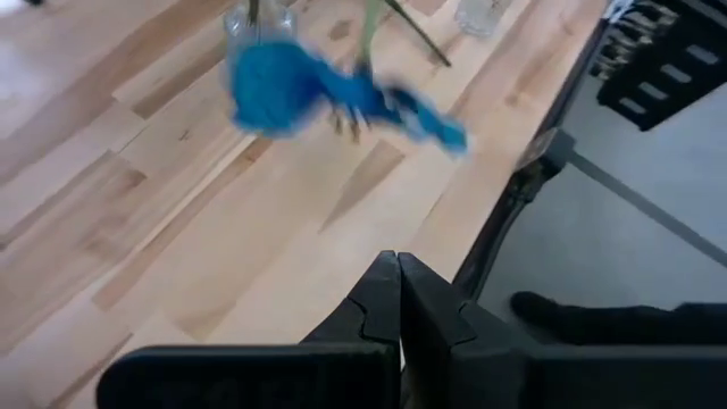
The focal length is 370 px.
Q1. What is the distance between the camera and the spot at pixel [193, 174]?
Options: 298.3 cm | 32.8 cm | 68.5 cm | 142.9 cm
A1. 32.8 cm

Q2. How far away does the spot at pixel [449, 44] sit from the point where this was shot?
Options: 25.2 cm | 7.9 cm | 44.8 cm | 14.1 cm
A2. 44.8 cm

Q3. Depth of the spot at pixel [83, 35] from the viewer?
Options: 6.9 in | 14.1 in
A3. 14.1 in

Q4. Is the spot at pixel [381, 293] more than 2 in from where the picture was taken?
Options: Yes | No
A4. Yes

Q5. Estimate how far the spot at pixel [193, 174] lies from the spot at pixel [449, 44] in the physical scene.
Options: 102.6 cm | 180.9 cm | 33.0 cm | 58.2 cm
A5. 33.0 cm

